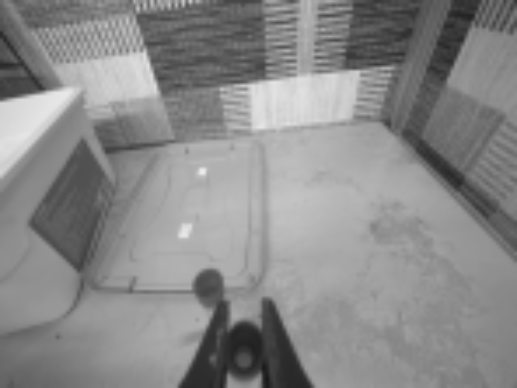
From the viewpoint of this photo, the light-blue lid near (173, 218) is 35.9 cm away.
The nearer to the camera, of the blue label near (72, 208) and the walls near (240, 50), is the blue label.
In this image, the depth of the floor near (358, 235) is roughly 32.6 cm.
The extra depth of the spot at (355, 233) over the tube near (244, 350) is 25.0 cm.
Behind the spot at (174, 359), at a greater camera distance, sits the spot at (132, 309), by 3.8 cm.
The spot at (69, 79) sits 46.8 cm from the camera.
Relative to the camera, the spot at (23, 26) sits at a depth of 40.2 cm.
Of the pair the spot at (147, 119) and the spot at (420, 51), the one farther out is the spot at (147, 119).
